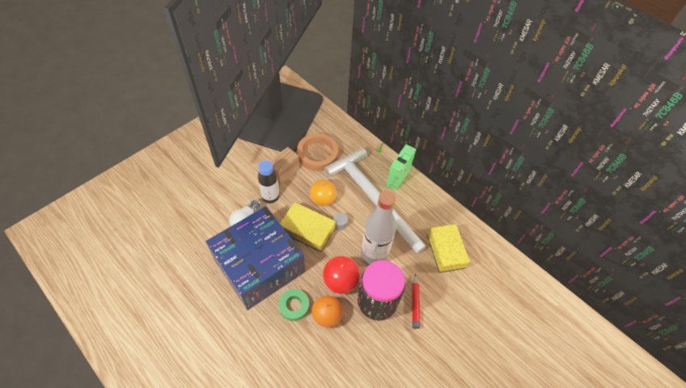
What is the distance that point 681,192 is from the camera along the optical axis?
953 millimetres

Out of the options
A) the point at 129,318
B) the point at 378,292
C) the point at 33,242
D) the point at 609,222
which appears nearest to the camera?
the point at 378,292

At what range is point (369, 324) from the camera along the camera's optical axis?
903mm

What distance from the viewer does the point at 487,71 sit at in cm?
114.4

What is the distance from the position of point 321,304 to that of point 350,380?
0.149 metres

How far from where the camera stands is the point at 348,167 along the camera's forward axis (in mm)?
1085

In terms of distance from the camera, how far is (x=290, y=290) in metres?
0.915

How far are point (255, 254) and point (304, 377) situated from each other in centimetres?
24.8

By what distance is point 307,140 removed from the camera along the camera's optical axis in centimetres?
112.5

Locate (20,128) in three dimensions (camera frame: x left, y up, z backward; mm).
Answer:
(1470, 297, -2068)

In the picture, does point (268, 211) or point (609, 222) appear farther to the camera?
point (609, 222)

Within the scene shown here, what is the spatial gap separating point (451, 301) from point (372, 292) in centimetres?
21.5

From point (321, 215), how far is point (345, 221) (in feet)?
0.182

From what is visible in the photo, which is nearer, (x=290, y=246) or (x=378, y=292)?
(x=378, y=292)

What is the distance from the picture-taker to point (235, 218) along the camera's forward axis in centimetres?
96.8

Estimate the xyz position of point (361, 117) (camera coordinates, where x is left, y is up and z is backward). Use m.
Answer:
(-0.068, 0.287, -1.704)

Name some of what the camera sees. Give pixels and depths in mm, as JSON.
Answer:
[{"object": "monitor", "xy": [243, 69], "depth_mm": 889}, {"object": "box", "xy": [256, 256], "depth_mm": 879}, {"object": "hammer", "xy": [372, 192], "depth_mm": 1046}]

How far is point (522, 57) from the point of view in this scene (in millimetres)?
1045
